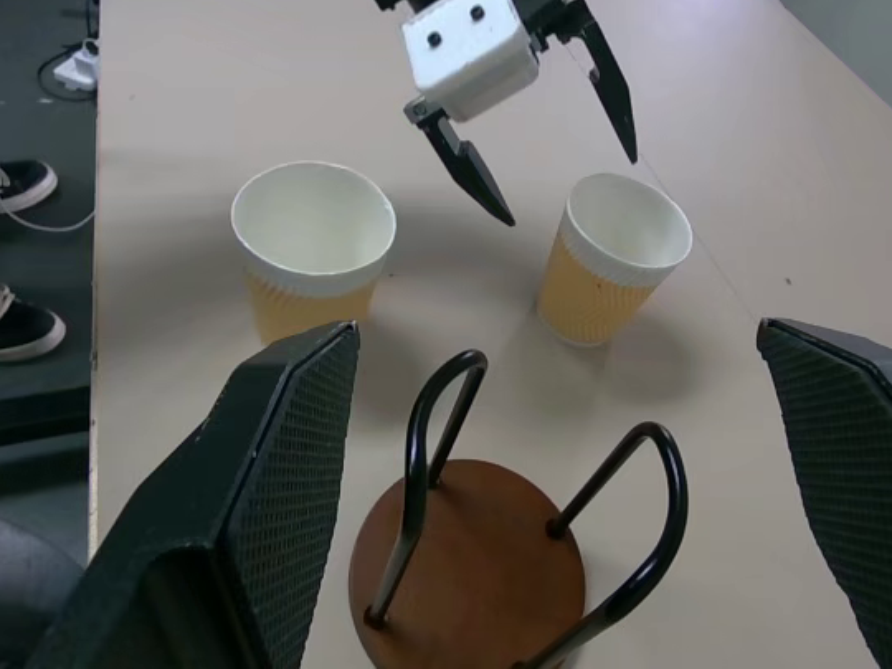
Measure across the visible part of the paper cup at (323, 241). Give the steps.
Real size ≈ 6.9 cm
Endpoints: (244, 261), (395, 224)
Size in the image = √((395 - 244)² + (261 - 224)²) = 155 px
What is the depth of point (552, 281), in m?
0.378
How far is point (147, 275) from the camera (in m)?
0.354
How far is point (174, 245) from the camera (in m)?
0.371
